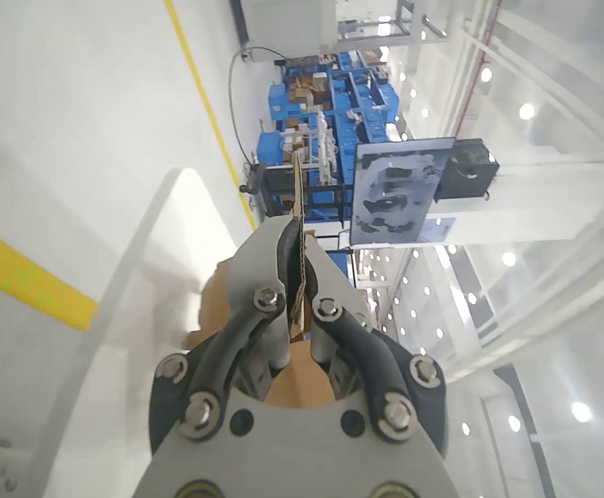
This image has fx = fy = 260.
pixel x=188, y=328 further than 9.8 centimetres from cam
Answer yes or no.
yes

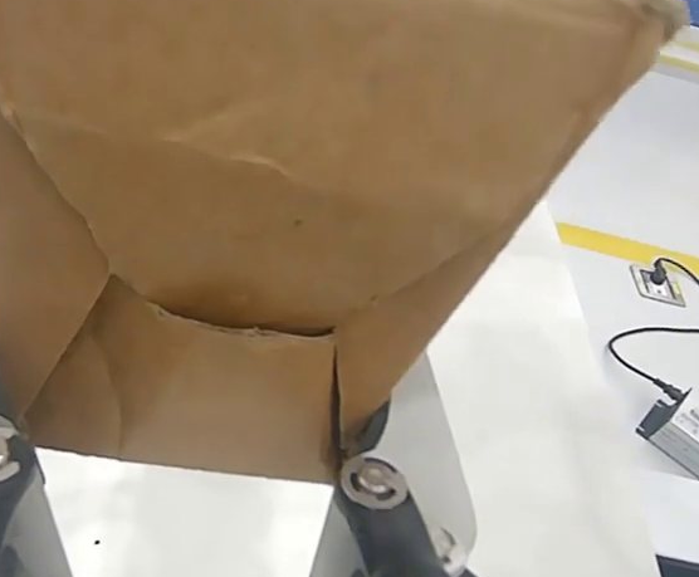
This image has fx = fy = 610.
pixel x=68, y=307 further than 4 centimetres from cam
Answer yes or no.
yes

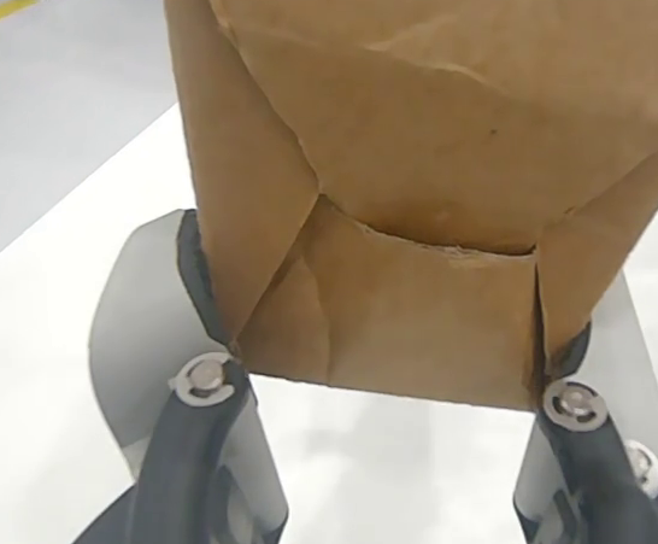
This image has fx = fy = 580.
pixel x=512, y=18 further than 3.3 centimetres from cam
Answer yes or no.
yes

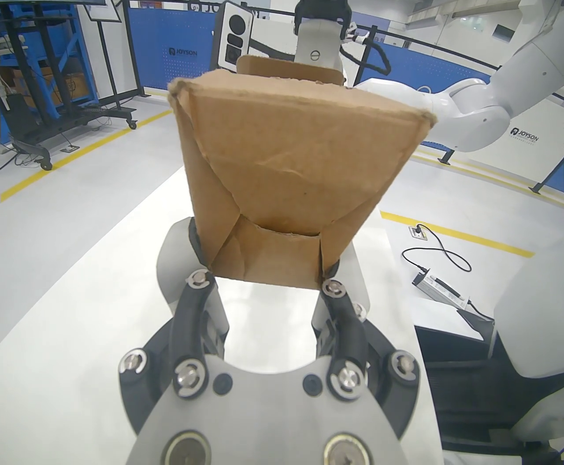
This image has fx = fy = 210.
pixel x=317, y=134 further than 3 centimetres from cam
Answer yes or no.
yes

